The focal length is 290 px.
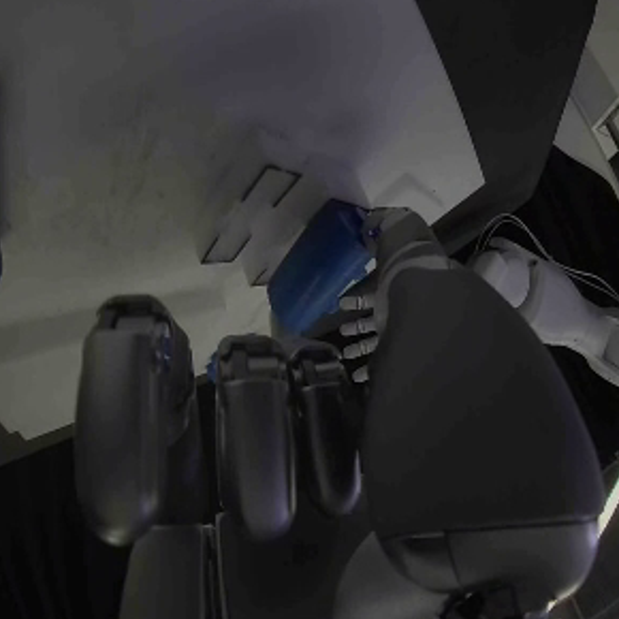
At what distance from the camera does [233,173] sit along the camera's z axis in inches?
4.26

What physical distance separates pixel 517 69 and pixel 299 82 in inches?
5.46

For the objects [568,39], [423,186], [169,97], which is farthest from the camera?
[423,186]

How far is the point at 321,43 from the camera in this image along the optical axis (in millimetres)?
76

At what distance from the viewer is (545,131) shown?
21.7cm

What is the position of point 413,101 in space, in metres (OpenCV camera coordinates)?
(0.047, -0.081, 0.117)

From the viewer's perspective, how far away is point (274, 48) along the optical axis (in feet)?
0.234

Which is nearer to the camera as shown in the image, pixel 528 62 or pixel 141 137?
pixel 141 137

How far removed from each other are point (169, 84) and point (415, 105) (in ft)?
0.361

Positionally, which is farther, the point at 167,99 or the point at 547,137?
the point at 547,137

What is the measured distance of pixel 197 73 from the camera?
2.67 inches

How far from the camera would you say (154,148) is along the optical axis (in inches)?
3.21

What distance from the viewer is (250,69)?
0.075m

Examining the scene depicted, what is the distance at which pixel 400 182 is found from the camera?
0.187m

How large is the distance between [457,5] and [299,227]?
0.351 feet

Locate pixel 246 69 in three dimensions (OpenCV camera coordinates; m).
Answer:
(-0.021, -0.057, 0.074)

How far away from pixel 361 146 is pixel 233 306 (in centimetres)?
15.4
